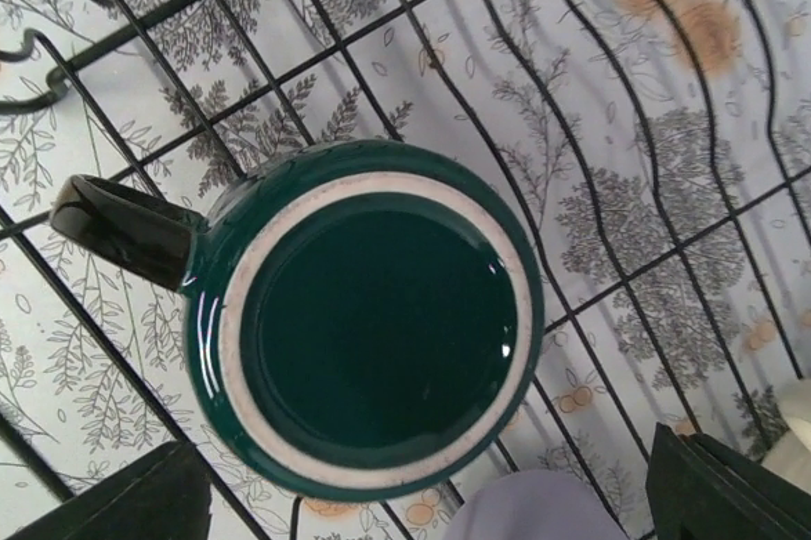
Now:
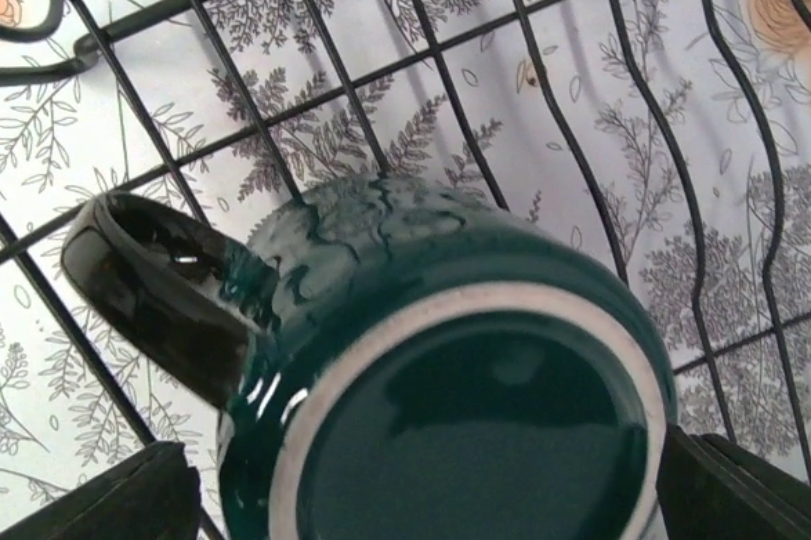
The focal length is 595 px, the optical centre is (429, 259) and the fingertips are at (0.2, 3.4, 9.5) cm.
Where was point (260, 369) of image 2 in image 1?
[199, 263]
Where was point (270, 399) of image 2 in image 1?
[209, 278]
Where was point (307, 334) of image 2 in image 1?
[227, 234]
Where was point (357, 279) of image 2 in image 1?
[266, 184]
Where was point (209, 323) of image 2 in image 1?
[166, 246]
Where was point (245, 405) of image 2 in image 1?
[191, 285]
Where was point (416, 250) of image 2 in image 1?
[313, 158]
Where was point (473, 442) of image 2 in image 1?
[372, 299]
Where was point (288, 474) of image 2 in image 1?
[230, 329]
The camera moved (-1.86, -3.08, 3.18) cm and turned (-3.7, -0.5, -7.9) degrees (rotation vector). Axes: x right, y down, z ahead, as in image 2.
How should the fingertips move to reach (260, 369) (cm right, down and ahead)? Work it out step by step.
Same point in image 1: (199, 263)
Lens distortion: small
Corrected for the turn = (199, 263) rotated by (3.7, 0.5, 7.9) degrees = (208, 193)
Shift in y = 193 - 369 = -176 px
Pixels from centre = 193 - 259 = -66 px
Depth = (focal length × move down - pixels from centre × move ahead) / shift = (595 × (-3.08) - (-66) × 3.18) / (-176) = (-1832.6 - (-209.88)) / (-176) = -1622.72 / (-176) = 9.2 cm
Right of the camera = (x - centre x) × depth / focal length = (260 - 429) × 9.2 / 595 = -2.6 cm
Down from the camera = (y - centre y) × depth / focal length = (369 - 259) × 9.2 / 595 = 1.7 cm
From the fingertips = (right, down, depth) - fingertips = (-2.6, 1.7, 9.2) - (0.2, 3.4, 9.5) = (-2.8, -1.7, -0.3) cm
If I closed now, would that point be between the fingertips? maybe
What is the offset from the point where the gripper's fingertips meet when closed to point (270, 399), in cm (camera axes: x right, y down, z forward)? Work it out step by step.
Same point in image 1: (209, 278)
Lens distortion: small
Corrected for the turn = (209, 278) rotated by (3.7, 0.5, 7.9) degrees = (217, 210)
Shift in y = 210 - 399 = -189 px
Pixels from centre = 210 - 259 = -49 px
Depth = (focal length × move down - pixels from centre × move ahead) / shift = (595 × (-3.08) - (-49) × 3.18) / (-189) = (-1832.6 - (-155.82)) / (-189) = -1676.78 / (-189) = 8.9 cm
Right of the camera = (x - centre x) × depth / focal length = (270 - 429) × 8.9 / 595 = -2.4 cm
Down from the camera = (y - centre y) × depth / focal length = (399 - 259) × 8.9 / 595 = 2.1 cm
From the fingertips = (right, down, depth) - fingertips = (-2.4, 2.1, 8.9) - (0.2, 3.4, 9.5) = (-2.6, -1.3, -0.6) cm
If I closed now, would that point be between the fingertips? maybe
